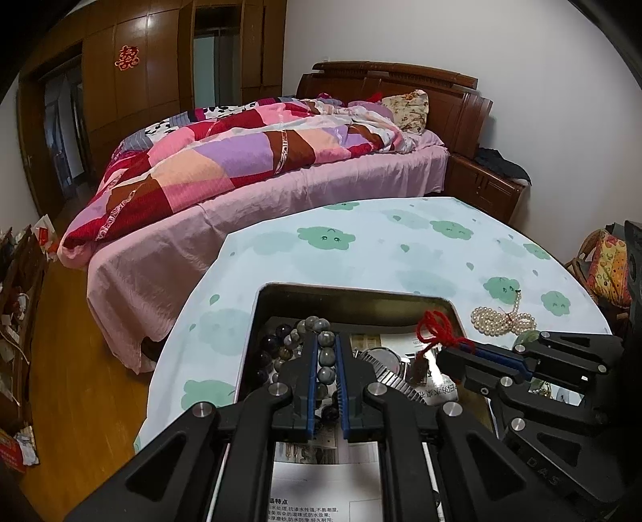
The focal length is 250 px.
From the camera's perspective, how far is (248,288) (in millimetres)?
222

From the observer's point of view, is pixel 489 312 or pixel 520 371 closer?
pixel 520 371

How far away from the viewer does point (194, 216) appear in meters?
0.605

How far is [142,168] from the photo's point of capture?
671 millimetres

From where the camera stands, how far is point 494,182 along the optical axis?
1141mm

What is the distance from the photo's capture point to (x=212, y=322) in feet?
0.627

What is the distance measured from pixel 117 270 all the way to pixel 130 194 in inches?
8.79

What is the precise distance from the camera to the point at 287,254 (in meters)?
0.259

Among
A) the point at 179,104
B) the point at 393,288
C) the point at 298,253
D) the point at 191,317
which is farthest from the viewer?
the point at 179,104

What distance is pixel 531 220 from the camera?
129.3cm

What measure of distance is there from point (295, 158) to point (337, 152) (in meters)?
0.213

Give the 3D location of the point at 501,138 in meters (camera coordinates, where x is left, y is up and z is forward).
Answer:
(-1.260, 0.984, 1.203)

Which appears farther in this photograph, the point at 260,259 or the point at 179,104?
the point at 179,104

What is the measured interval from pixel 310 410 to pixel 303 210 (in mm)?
803

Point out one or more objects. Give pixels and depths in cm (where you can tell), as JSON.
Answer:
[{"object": "red cord", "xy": [433, 329]}, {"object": "grey stone bead bracelet", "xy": [327, 355]}, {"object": "wooden nightstand", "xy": [486, 185], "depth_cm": 119.7}, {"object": "metal-band watch", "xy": [385, 357]}, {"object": "cloud-print tablecloth", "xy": [361, 249], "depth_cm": 27.6}, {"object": "open metal tin", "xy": [353, 291], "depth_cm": 17.3}]

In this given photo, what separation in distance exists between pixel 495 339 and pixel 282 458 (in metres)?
0.218

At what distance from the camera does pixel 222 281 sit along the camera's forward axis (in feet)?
0.753

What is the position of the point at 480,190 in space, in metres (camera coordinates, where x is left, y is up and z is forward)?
(-0.972, 0.537, 1.241)
